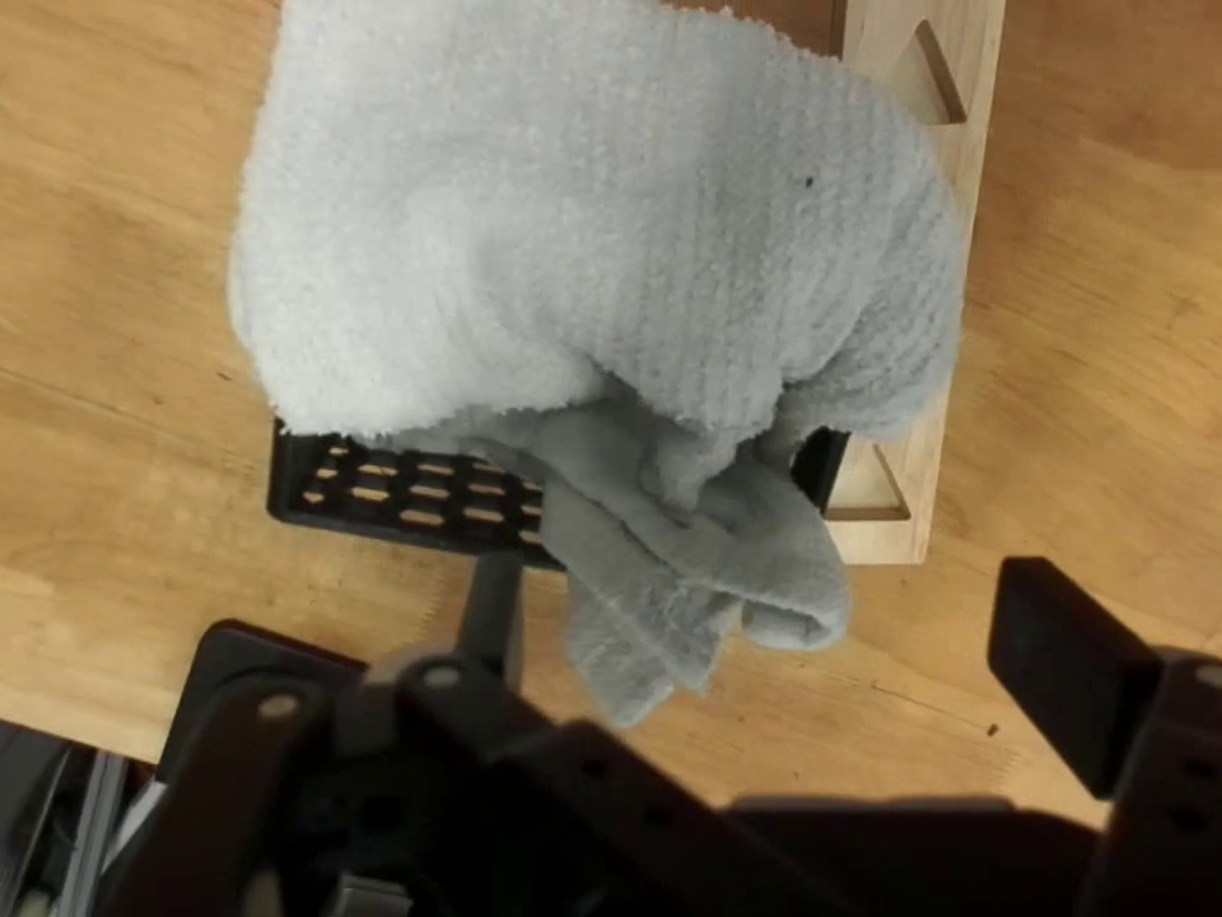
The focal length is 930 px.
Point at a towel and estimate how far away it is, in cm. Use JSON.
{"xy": [597, 265], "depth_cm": 18.2}
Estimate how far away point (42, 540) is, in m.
0.36
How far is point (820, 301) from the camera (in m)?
0.19
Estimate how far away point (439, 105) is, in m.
0.18
